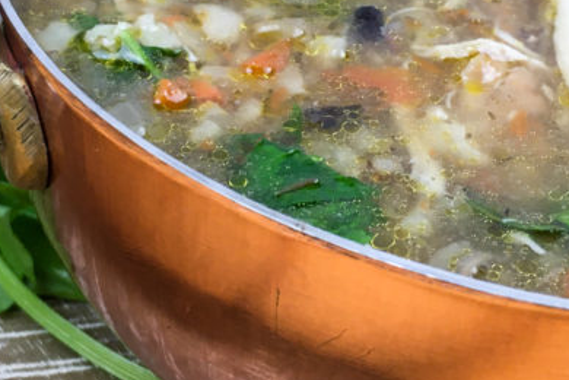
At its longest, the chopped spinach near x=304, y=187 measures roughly 28 millimeters.
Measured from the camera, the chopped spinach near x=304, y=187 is 359 millimeters away.
